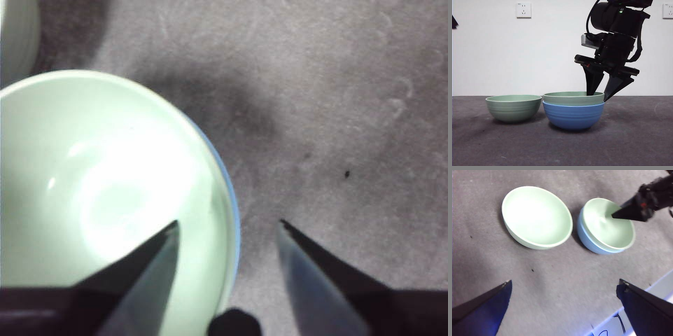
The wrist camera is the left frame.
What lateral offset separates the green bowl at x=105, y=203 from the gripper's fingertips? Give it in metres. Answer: That's 0.074 metres to the left.
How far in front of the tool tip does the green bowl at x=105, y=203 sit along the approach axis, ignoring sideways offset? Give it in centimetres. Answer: Around 5.3 centimetres forward.
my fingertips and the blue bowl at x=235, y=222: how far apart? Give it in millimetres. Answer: About 4 millimetres from the blue bowl at x=235, y=222.
